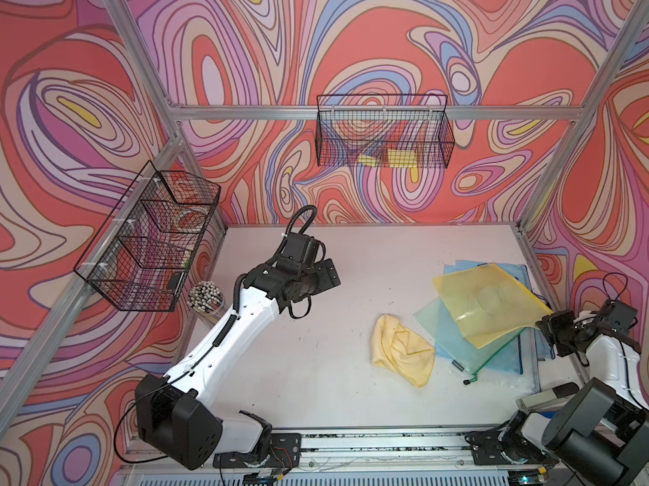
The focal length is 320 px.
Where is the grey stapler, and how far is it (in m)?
(555, 395), 0.786 m
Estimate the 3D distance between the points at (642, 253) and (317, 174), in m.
0.932
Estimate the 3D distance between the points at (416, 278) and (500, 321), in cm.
28.5
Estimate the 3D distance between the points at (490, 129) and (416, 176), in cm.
26.9
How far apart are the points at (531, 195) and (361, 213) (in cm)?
63.7
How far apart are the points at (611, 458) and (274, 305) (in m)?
0.521
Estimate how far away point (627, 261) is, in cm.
78.3
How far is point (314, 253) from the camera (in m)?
0.622
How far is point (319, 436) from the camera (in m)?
0.781
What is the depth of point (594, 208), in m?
0.891
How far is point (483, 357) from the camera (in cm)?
87.5
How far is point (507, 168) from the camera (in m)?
1.084
